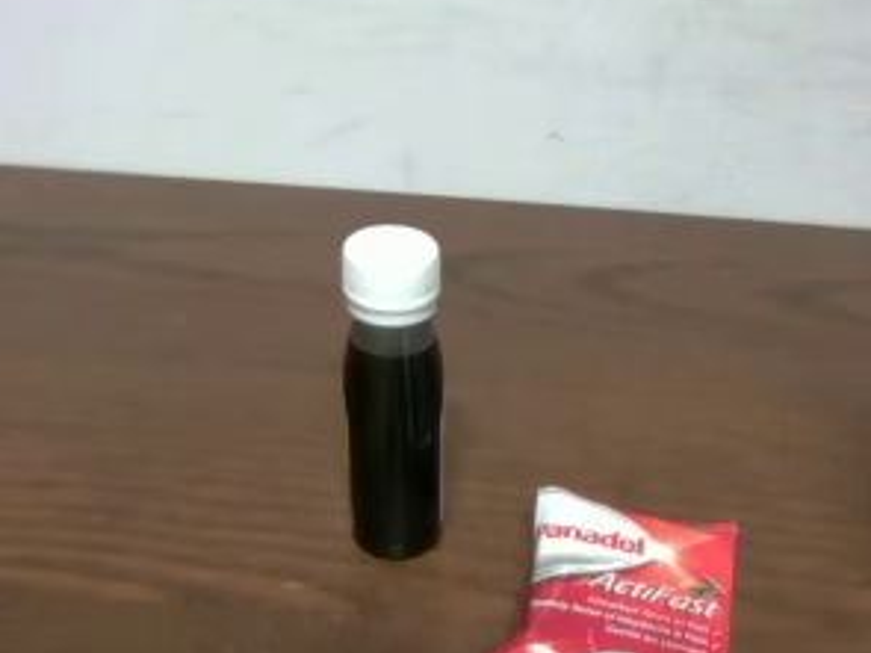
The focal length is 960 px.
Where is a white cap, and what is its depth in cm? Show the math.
Pixel: (391, 255)
Edge pixels: (391, 226), (391, 326)
Apparent size = 326 − 226 = 100 px
Actual size ≈ 3.0 cm
Depth = focal length × actual size / apparent size = 960 × 3.0 / 100 = 28.8 cm
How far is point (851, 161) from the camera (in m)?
0.59
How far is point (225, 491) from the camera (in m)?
0.36
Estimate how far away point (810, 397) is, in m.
0.45
